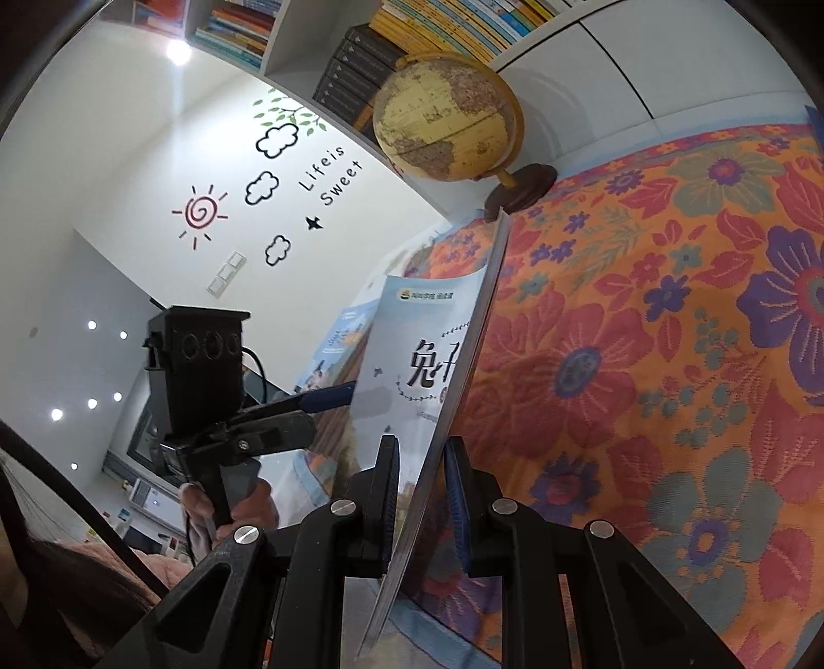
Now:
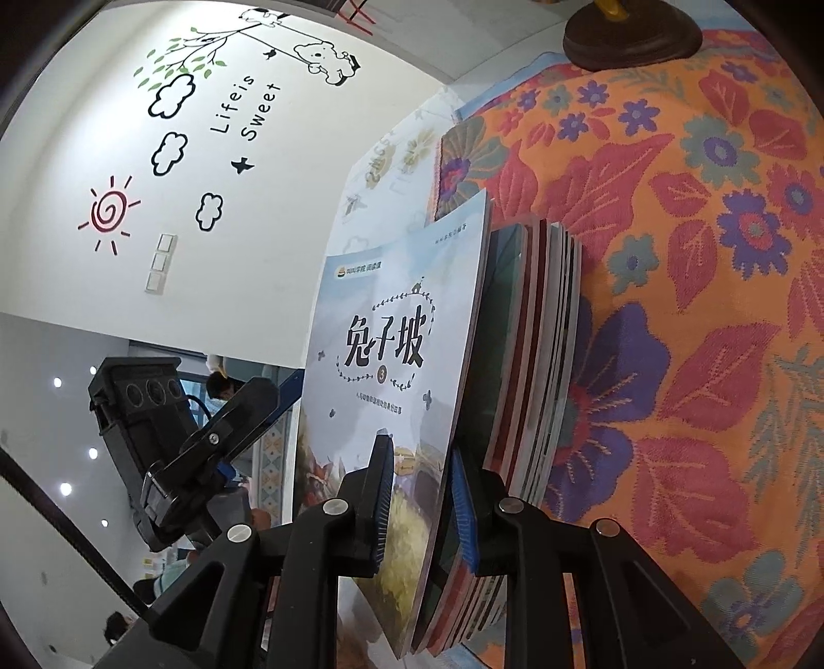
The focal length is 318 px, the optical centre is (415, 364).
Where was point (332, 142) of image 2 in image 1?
[389, 229]
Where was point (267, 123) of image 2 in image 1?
[342, 195]
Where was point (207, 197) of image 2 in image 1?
[279, 238]
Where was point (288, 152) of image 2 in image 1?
[352, 226]
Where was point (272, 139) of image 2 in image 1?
[341, 210]
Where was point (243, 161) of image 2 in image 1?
[316, 220]
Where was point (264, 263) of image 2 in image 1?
[306, 308]
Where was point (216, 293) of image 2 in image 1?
[261, 316]
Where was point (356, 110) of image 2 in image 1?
[416, 207]
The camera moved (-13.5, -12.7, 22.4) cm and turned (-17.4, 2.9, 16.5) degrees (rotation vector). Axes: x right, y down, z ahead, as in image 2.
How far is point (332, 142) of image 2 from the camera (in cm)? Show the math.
In image 1: (389, 229)
Lens distortion: too large to triangulate
Estimated depth ≈ 128.5 cm
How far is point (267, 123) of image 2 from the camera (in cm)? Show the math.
In image 1: (342, 195)
Lens distortion: too large to triangulate
Estimated depth ≈ 107.7 cm
